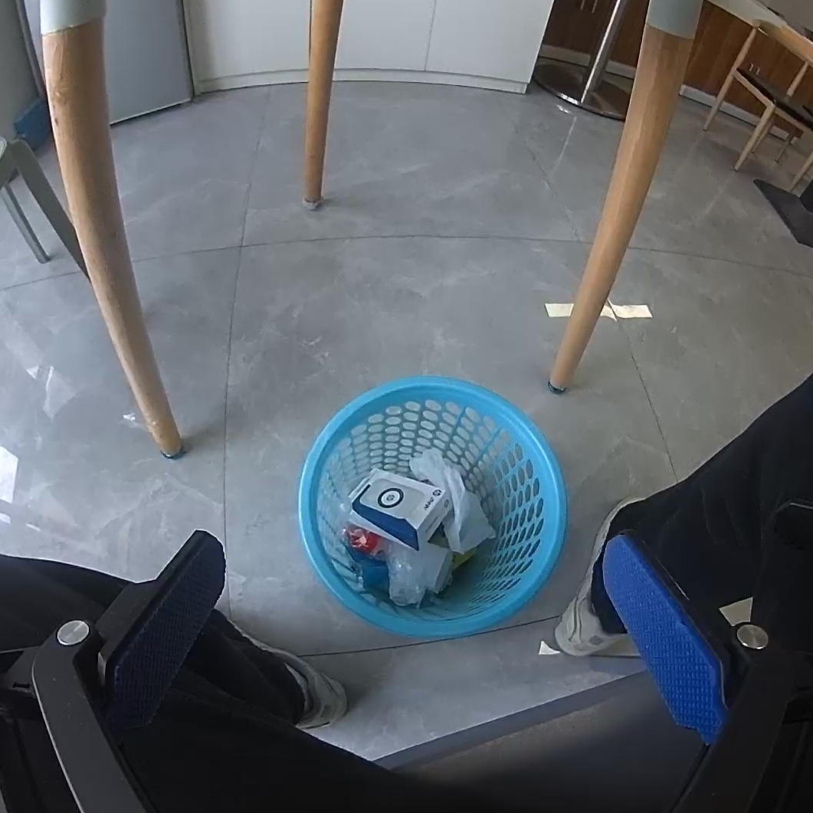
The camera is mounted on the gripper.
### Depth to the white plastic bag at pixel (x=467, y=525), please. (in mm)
561 mm

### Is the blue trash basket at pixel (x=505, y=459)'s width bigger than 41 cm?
Nope

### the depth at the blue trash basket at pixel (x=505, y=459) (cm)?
54.8 cm

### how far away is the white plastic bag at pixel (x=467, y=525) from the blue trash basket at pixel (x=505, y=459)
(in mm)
94 mm

